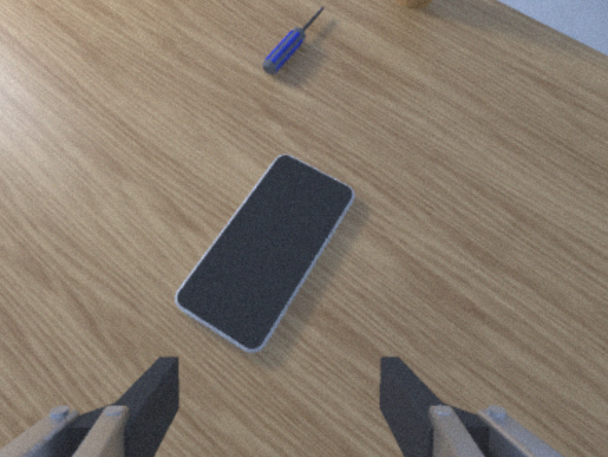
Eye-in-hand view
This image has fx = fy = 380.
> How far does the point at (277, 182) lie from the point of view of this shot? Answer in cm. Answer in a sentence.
Relative to the camera, the point at (277, 182) sits at a depth of 31.4 cm.
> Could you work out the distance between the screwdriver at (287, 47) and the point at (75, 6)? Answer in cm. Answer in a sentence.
The direct distance between the screwdriver at (287, 47) and the point at (75, 6) works out to 23.0 cm.
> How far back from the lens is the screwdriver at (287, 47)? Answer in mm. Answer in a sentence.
The screwdriver at (287, 47) appears at a camera distance of 369 mm.
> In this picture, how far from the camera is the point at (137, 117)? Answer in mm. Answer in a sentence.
The point at (137, 117) has a depth from the camera of 341 mm.
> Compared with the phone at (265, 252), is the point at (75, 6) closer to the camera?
no
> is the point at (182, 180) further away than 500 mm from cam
no
